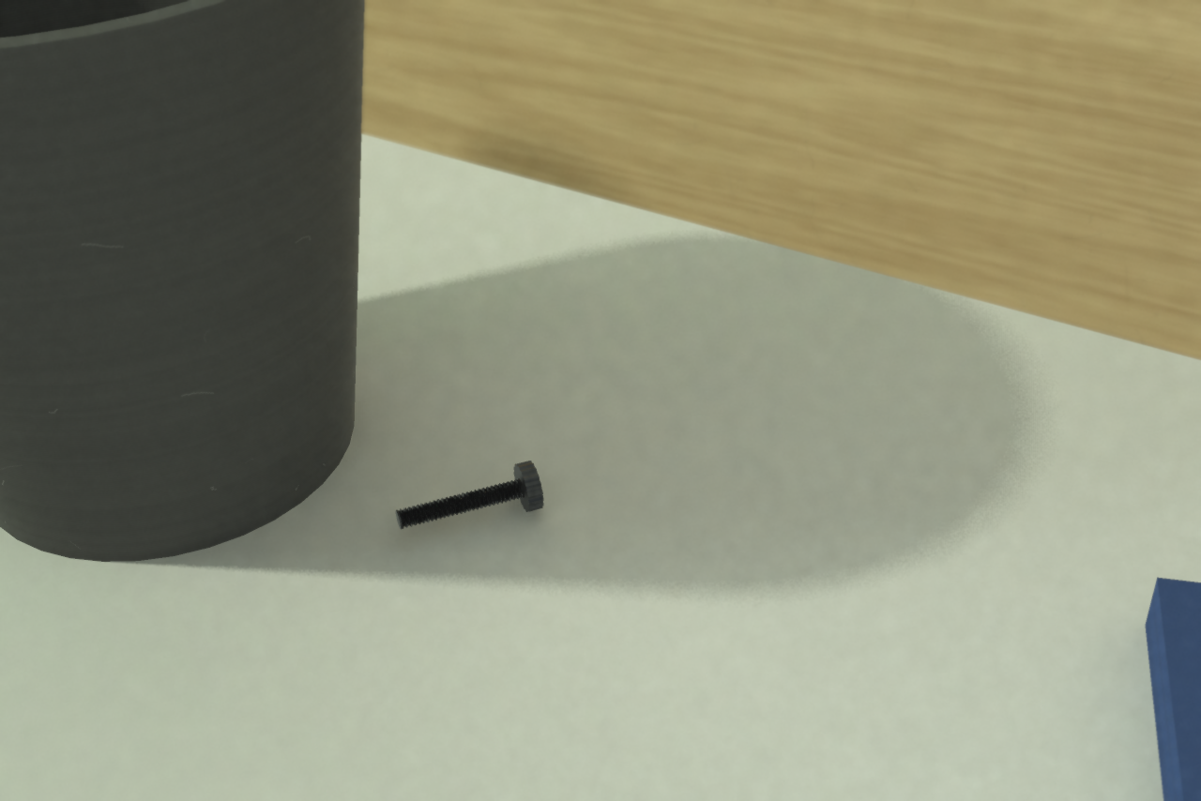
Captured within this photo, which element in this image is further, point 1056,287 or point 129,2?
point 1056,287

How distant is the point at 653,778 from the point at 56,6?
5.73 inches

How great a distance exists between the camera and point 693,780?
0.172 metres

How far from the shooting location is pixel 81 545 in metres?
0.205

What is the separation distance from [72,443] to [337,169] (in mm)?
49

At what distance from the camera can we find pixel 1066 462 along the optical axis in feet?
0.714

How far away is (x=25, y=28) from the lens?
0.222 meters

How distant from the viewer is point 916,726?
177mm

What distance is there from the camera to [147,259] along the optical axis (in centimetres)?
17.3

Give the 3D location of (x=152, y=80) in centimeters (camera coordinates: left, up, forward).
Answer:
(4.9, 3.5, 15.9)

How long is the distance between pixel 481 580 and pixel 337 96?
67 millimetres

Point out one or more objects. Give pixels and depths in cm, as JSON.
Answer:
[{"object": "bolt", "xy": [479, 498], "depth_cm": 20.9}]

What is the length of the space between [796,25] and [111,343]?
39.6 centimetres

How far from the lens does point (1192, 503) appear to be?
20.9 cm

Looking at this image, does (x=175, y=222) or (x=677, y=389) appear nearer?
(x=175, y=222)

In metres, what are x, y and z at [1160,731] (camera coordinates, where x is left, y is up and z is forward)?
(-0.066, -0.039, 0.173)

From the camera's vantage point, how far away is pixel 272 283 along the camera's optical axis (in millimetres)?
188

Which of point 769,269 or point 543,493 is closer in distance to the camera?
point 543,493
